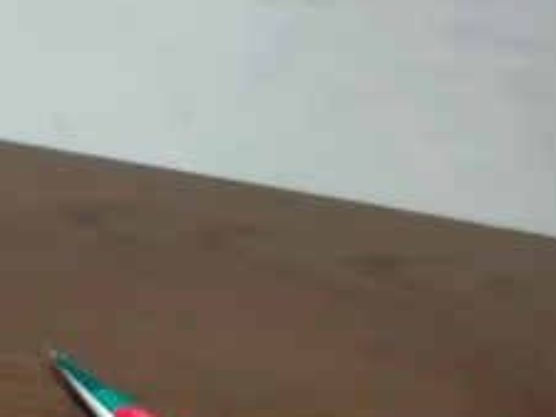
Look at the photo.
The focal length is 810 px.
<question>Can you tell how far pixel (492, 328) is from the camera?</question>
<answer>51.7 centimeters</answer>
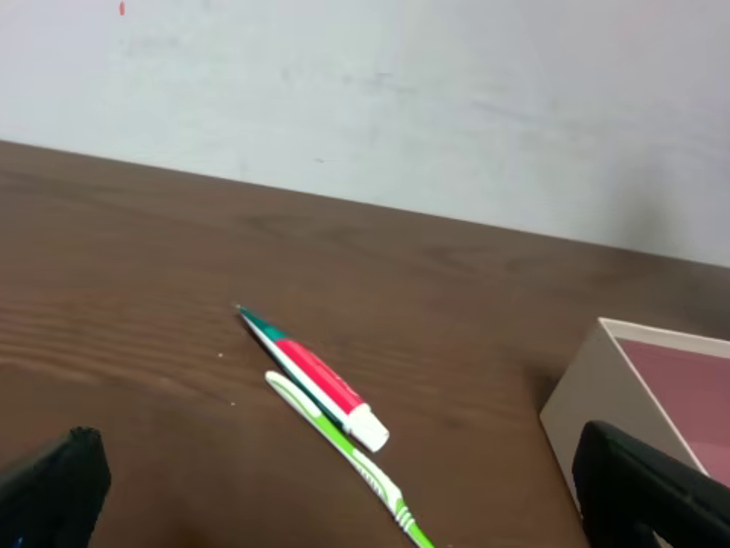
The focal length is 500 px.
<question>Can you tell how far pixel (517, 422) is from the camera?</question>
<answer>36.1 centimeters</answer>
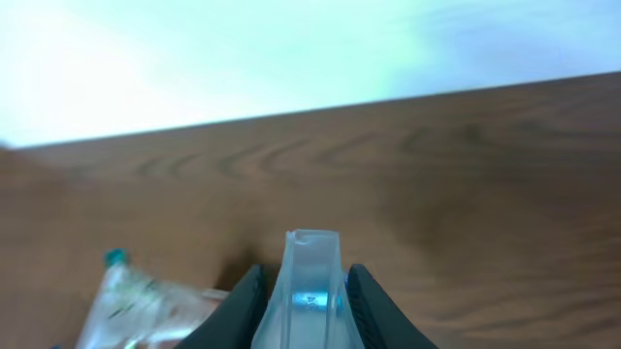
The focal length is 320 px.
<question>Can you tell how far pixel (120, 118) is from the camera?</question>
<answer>67.7 centimeters</answer>
